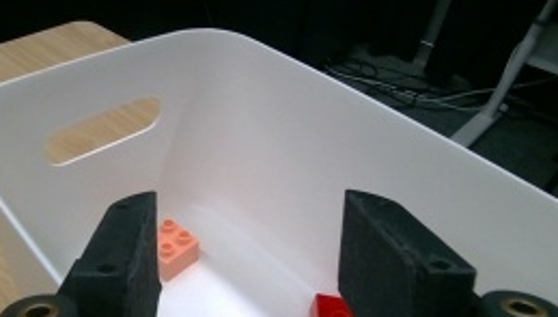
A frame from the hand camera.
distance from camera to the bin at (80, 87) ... 247 millimeters.
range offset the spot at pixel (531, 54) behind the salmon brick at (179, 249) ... 1433 millimeters.
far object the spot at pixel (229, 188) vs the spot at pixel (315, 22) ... The spot at pixel (315, 22).
